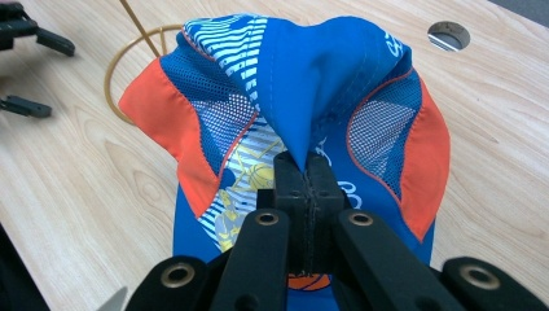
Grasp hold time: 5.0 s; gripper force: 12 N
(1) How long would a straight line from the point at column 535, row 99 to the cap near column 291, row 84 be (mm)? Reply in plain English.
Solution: Looks like 348 mm.
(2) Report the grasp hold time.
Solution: 5.0 s
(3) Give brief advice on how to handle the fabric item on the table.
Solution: Grip it gently and avoid snagging the mesh.
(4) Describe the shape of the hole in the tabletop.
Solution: The hole in the tabletop is round.
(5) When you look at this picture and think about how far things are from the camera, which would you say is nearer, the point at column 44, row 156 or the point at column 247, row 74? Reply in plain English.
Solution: the point at column 247, row 74
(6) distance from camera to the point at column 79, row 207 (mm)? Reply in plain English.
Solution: Somewhere near 290 mm.
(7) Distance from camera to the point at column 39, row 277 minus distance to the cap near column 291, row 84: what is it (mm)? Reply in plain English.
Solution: The point at column 39, row 277 is farther by 159 mm.
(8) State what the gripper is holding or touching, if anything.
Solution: The gripper is pinching a piece of blue fabric with orange and mesh sections.
